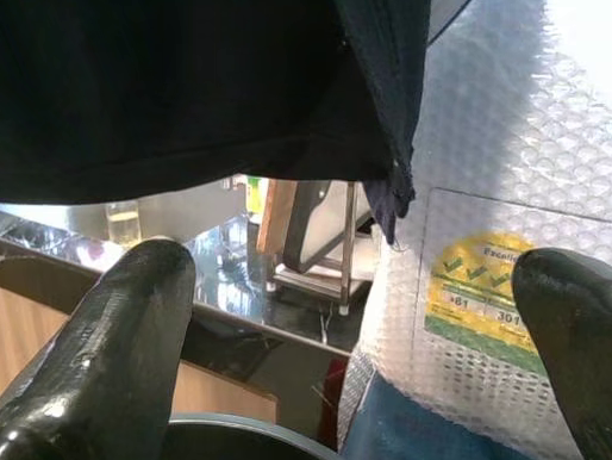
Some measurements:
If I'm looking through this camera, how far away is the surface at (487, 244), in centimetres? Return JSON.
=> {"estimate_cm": 26.7}
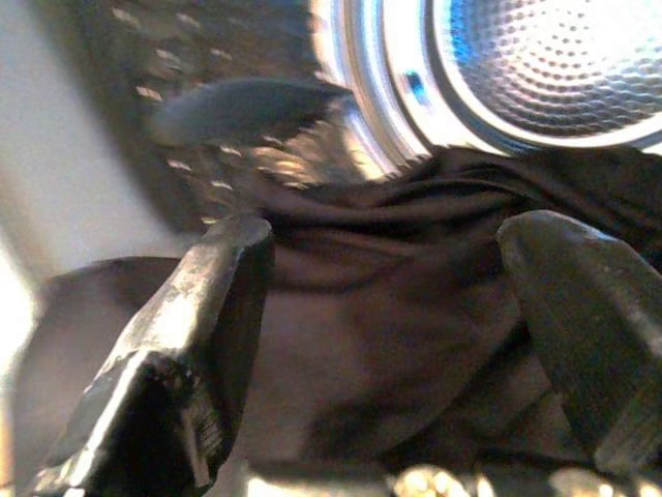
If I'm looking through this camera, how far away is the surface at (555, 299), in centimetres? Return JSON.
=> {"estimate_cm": 7.8}
